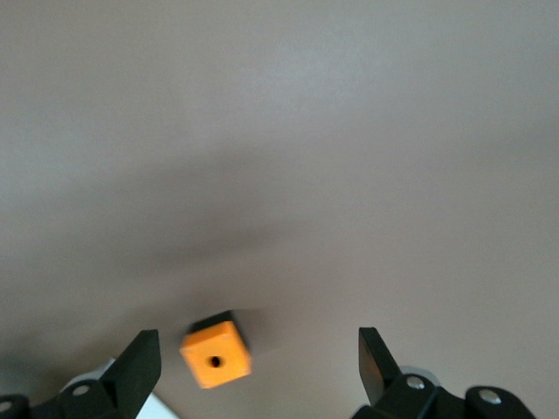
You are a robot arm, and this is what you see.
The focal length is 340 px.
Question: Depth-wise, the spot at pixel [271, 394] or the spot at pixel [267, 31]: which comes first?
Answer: The spot at pixel [267, 31].

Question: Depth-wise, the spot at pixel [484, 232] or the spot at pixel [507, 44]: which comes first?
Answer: The spot at pixel [507, 44].

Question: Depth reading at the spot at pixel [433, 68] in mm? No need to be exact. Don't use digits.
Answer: Four hundred forty-nine millimetres.

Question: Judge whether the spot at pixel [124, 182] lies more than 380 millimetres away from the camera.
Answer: Yep.

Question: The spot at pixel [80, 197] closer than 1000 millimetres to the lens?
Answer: Yep.

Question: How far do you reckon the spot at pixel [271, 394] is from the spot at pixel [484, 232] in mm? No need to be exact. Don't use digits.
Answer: Four hundred forty-four millimetres.

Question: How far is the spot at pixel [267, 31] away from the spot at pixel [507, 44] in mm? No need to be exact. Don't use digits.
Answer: Three hundred seventeen millimetres.

